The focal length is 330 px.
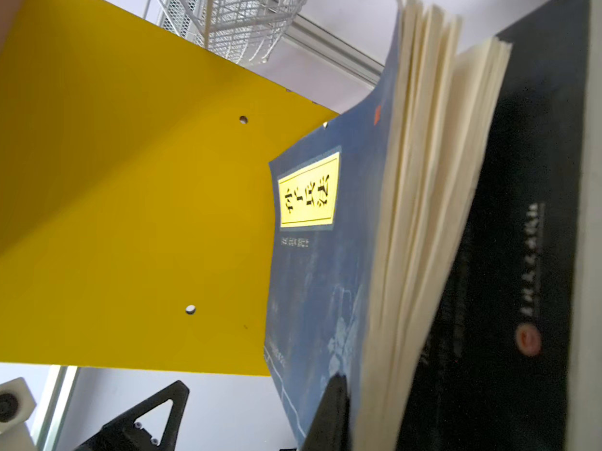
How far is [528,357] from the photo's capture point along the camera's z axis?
0.216 feet

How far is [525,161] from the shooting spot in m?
0.073

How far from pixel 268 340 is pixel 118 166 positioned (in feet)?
0.465

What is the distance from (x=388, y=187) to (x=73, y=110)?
21.2 cm

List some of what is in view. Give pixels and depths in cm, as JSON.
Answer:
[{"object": "navy book", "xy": [321, 255], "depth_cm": 15.5}]

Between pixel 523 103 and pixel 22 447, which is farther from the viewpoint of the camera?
pixel 22 447

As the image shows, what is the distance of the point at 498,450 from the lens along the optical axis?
7.0 cm

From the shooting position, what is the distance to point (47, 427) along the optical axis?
1.829 feet

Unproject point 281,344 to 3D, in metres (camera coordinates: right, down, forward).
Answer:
(-0.009, 0.065, 0.201)

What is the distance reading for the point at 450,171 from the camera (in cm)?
7.4

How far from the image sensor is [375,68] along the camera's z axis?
56.3 centimetres

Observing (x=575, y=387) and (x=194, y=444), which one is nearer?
(x=575, y=387)

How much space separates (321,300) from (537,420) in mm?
94

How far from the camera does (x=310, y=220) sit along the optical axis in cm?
17.6

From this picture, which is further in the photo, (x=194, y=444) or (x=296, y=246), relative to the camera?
(x=194, y=444)

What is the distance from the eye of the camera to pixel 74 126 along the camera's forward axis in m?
0.215

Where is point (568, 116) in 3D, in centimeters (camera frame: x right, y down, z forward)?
(6.1, -2.3, 6.3)
